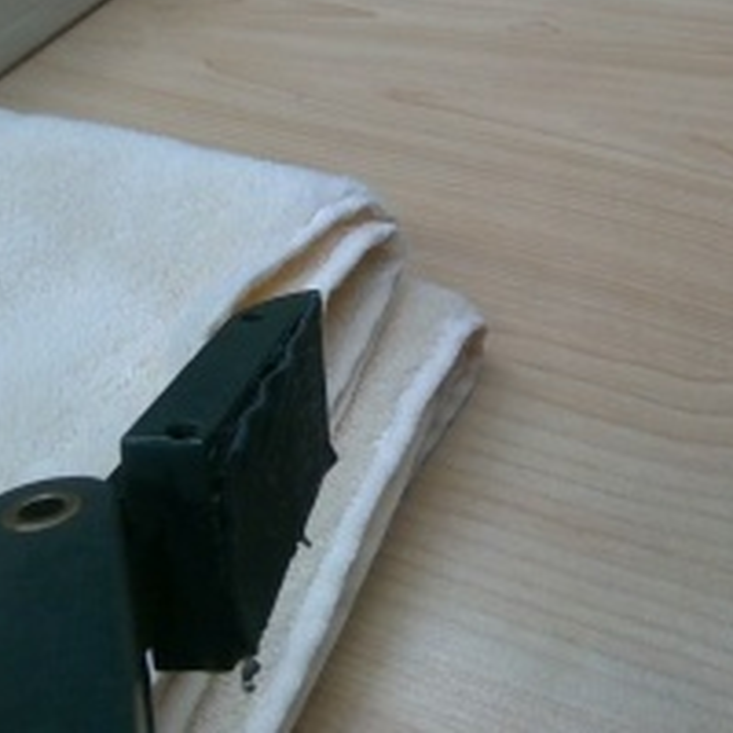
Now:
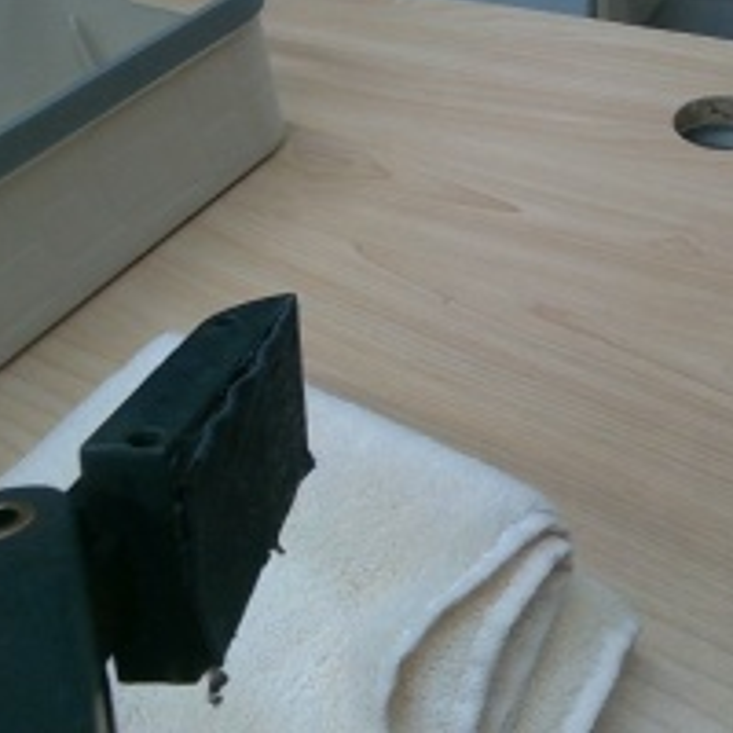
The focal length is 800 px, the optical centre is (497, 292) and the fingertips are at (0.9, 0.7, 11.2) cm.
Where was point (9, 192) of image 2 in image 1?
out of view
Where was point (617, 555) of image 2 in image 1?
[470, 288]
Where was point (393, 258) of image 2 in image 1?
[246, 68]
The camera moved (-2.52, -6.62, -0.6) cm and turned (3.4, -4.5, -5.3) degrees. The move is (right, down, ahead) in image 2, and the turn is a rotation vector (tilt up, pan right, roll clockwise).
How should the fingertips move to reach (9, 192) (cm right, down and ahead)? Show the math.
Match in image 1: out of view, so can't triangulate
Depth ≈ 29.0 cm
Right of the camera ≈ -17.9 cm
Down from the camera ≈ -3.7 cm
Offset = (right, down, depth) - fingertips = (-17.9, -3.7, 29.0) - (0.9, 0.7, 11.2) = (-18.8, -4.4, 17.8) cm
Between the fingers? no
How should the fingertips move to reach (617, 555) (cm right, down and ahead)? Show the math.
Match in image 1: (470, 288)
Lens distortion: small
With the camera's turn undone = (470, 288) rotated by (-3.4, 4.5, 5.3) degrees = (531, 336)
Shift in y = 336 - 555 = -219 px
Pixels from centre = 336 - 292 = 44 px
Depth = (focal length · move down - pixels from centre · move ahead) / shift = (800 · (-6.62) - 44 · (-0.6)) / (-219) = (-5296 - (-26.4)) / (-219) = -5269.6 / (-219) = 24.1 cm
Right of the camera = (x - centre x) · depth / focal length = (617 - 497) · 24.1 / 800 = 3.6 cm
Down from the camera = (y - centre y) · depth / focal length = (555 - 292) · 24.1 / 800 = 7.9 cm
Offset = (right, down, depth) - fingertips = (3.6, 7.9, 24.1) - (0.9, 0.7, 11.2) = (2.7, 7.2, 12.9) cm
Between the fingers? no
